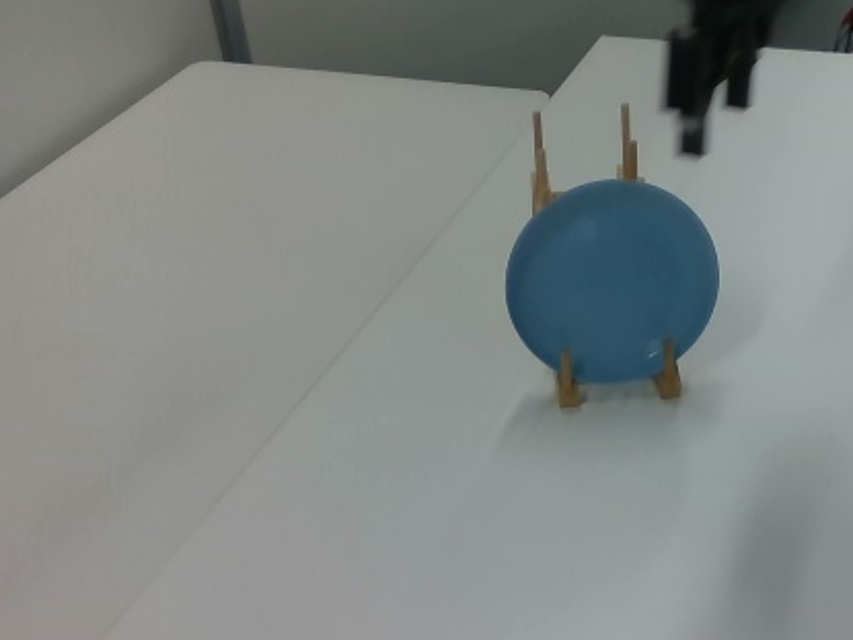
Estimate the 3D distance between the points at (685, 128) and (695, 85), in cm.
4.8
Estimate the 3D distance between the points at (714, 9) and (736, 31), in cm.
3.0
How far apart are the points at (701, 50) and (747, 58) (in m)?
0.124
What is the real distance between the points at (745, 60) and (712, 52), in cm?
8.7
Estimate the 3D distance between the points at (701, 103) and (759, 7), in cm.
11.8
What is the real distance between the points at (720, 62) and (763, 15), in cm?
9.4
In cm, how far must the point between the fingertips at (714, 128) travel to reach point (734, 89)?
4.6
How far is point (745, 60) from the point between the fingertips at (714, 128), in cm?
6.0
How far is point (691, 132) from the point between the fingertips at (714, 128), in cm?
6.1
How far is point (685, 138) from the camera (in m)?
0.940
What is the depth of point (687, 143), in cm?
94.3
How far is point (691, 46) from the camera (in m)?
0.881
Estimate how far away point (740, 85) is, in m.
1.004
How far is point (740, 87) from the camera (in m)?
1.005
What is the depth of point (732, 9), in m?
0.914
